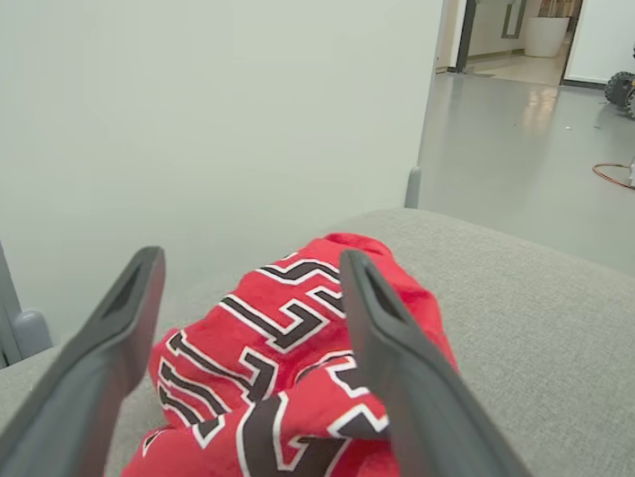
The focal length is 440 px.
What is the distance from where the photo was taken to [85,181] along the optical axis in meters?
0.54

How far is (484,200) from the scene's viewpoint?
5.759 feet

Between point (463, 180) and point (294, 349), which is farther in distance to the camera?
point (463, 180)

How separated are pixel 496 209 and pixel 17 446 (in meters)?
1.78

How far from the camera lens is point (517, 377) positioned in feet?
1.10

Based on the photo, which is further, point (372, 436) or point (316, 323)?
point (316, 323)

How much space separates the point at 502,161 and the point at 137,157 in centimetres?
193.8

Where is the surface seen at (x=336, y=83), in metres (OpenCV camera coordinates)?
(0.033, -0.289, 0.833)

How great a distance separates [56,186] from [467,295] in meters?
0.49

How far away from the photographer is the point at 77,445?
5.9cm

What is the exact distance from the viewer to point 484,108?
3110 mm

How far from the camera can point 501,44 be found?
4425 millimetres

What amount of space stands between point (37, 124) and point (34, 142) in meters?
0.02

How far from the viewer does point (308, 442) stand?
0.582ft

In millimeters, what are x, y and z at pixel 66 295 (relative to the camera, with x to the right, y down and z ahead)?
(-358, 83, 572)

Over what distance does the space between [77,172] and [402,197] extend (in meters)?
0.81

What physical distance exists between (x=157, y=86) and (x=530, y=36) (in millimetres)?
4777

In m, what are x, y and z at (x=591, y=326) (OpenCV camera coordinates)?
(0.226, 0.074, 0.408)

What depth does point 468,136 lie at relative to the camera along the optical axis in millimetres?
2488

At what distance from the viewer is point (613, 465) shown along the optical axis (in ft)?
0.93

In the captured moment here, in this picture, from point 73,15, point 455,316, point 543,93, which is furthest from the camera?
point 543,93

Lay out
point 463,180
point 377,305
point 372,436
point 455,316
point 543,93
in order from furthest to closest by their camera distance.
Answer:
point 543,93
point 463,180
point 455,316
point 372,436
point 377,305

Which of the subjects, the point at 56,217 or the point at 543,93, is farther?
the point at 543,93
